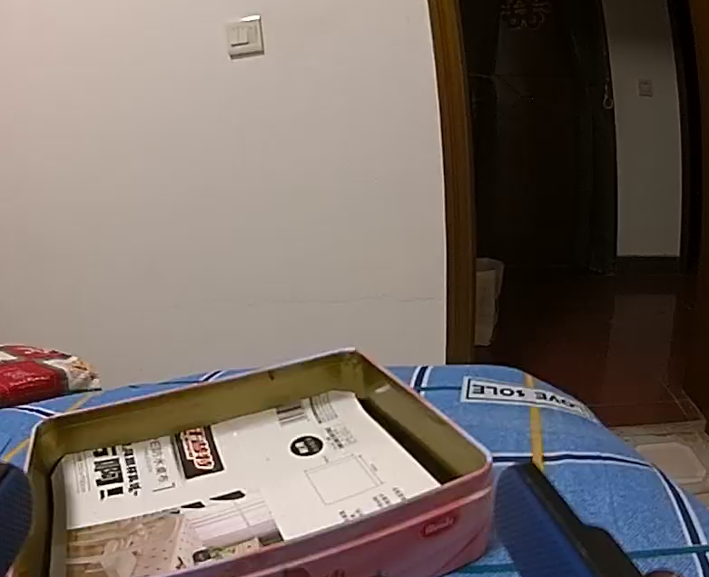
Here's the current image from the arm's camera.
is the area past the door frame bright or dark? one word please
dark

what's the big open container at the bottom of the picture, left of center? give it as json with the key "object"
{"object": "tin"}

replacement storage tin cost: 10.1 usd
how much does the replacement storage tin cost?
the replacement storage tin costs 10.1 usd.

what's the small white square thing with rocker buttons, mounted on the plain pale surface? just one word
switch

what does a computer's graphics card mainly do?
renders images for the display

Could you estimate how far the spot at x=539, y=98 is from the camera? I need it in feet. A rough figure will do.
9

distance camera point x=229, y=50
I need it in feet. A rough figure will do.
4

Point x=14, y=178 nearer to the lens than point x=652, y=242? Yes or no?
Yes.

